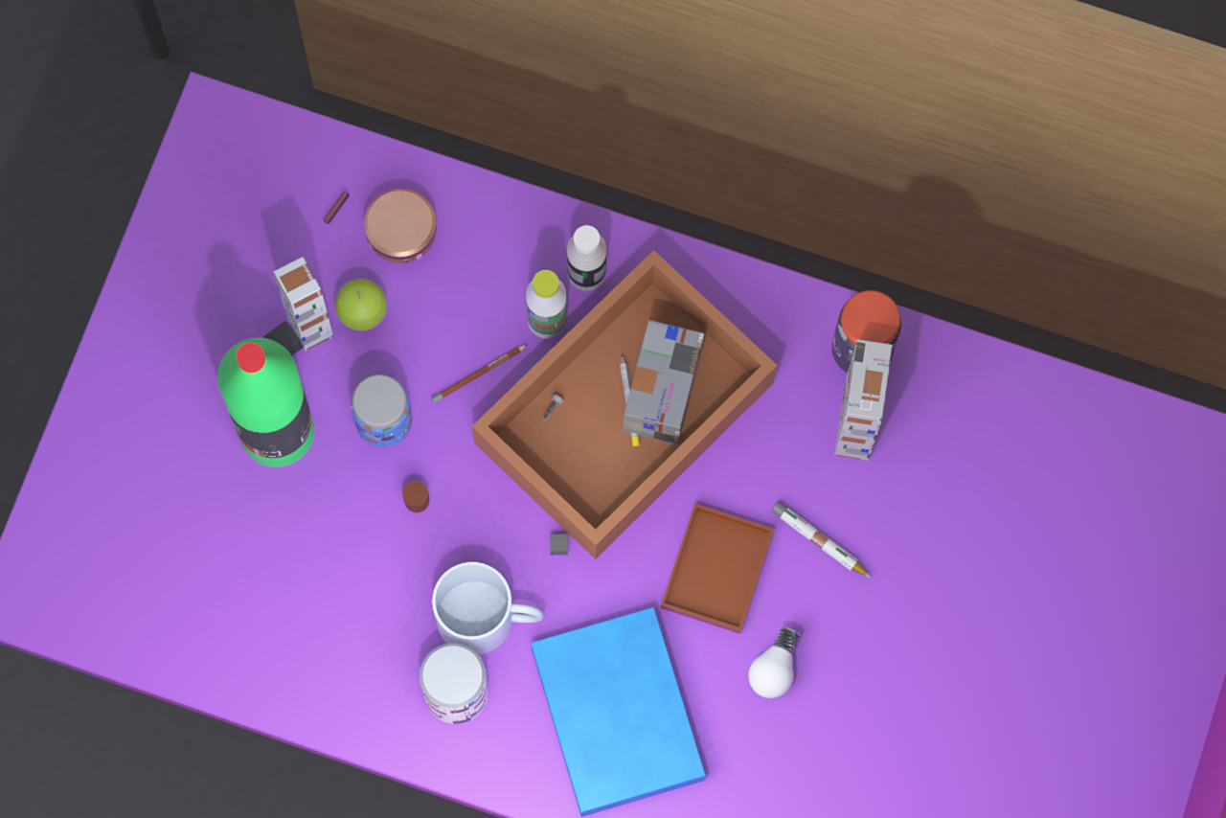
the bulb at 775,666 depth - 3.64 metres
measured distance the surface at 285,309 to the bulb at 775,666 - 0.71 metres
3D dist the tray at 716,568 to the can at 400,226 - 0.55 metres
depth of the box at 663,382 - 3.69 metres
